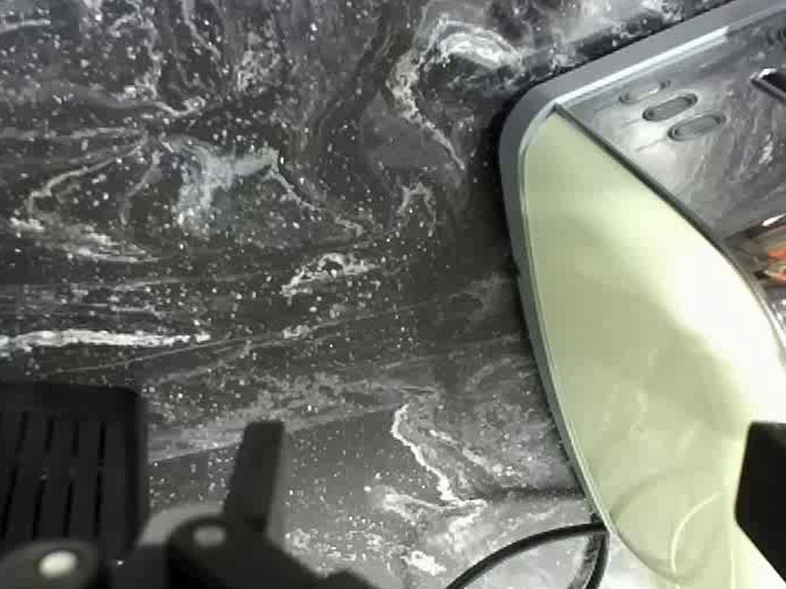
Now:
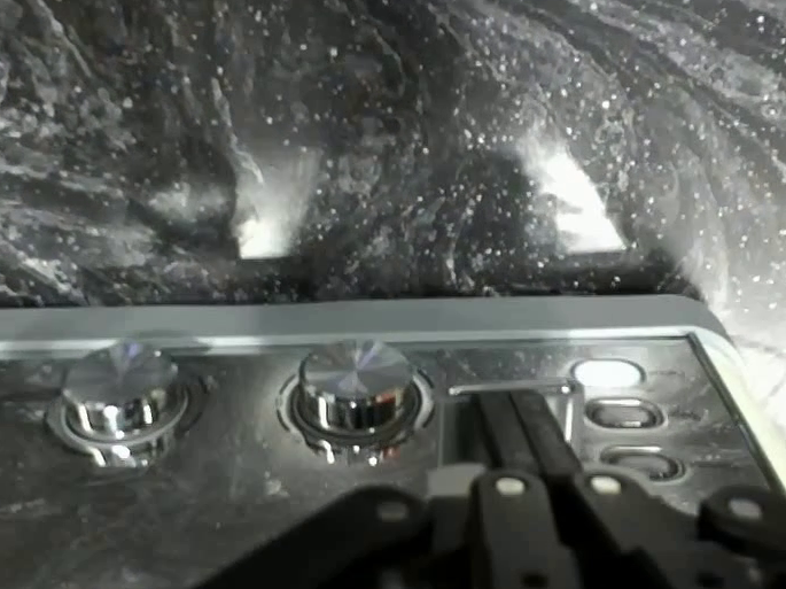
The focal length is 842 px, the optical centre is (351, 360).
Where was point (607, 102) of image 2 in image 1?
out of view
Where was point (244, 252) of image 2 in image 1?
out of view
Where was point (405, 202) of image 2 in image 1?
out of view
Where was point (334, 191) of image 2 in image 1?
out of view
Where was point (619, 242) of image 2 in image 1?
out of view
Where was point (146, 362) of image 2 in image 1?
out of view
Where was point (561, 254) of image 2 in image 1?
out of view
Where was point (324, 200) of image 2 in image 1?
out of view
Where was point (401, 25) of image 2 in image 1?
out of view
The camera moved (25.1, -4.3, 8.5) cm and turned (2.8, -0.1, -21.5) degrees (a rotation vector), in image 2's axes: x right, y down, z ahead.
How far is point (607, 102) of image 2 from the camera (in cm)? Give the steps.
In image 1: out of view, so can't triangulate
Depth by eye ≈ 22.4 cm
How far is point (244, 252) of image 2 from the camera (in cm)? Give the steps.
In image 1: out of view, so can't triangulate
Depth by eye ≈ 24.7 cm
